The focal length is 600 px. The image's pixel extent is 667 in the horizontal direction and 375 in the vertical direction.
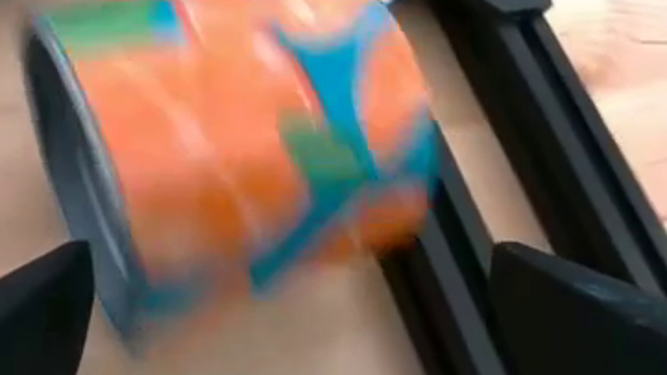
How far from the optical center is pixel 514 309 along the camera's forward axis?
10.6 cm

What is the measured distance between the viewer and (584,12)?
0.751 feet

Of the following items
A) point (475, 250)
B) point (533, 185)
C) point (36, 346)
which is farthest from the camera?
point (533, 185)

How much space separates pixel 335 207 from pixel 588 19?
0.160m

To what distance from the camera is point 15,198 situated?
5.43 inches

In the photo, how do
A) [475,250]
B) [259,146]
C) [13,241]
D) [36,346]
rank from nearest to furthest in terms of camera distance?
[36,346], [259,146], [13,241], [475,250]

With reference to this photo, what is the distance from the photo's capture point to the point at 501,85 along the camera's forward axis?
0.182m

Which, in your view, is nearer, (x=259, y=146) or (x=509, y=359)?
(x=259, y=146)

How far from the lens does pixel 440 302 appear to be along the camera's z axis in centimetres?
15.2

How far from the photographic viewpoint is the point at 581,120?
0.180 m

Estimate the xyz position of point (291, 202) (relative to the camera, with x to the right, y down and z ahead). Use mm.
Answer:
(-8, 3, 106)

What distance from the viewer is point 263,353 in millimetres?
147

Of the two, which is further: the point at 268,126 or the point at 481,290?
the point at 481,290

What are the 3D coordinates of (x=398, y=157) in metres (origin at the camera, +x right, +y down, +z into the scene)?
(0.012, -0.006, 0.117)

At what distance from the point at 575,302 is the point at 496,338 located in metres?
0.070

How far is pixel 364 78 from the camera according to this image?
114 mm

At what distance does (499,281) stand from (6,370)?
0.081m

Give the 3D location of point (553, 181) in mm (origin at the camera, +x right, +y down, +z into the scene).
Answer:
(60, -2, 177)

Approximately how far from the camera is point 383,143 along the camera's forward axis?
11.4 cm

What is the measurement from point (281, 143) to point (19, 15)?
10.0 centimetres

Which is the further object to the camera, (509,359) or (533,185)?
(533,185)

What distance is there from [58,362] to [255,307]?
0.224ft

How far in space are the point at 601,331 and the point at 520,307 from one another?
0.019m
